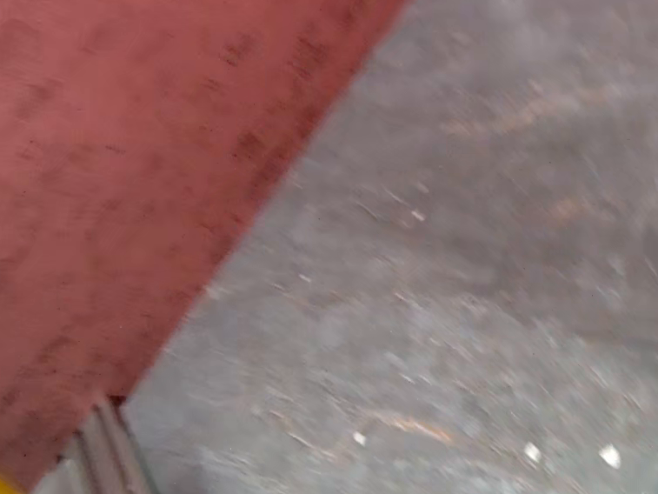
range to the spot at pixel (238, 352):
0.605 m.
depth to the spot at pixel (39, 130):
0.661 m.
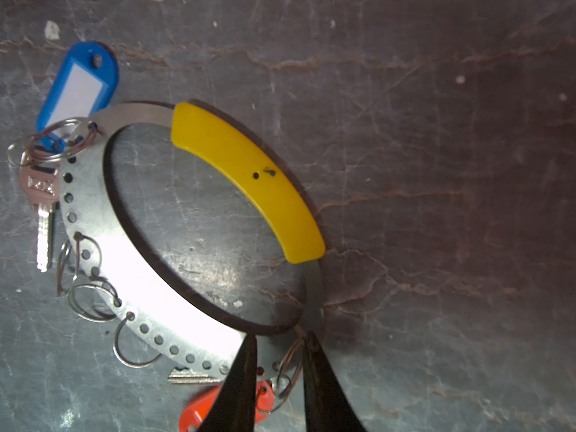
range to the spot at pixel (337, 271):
0.108 m.
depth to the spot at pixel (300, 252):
0.103 m.
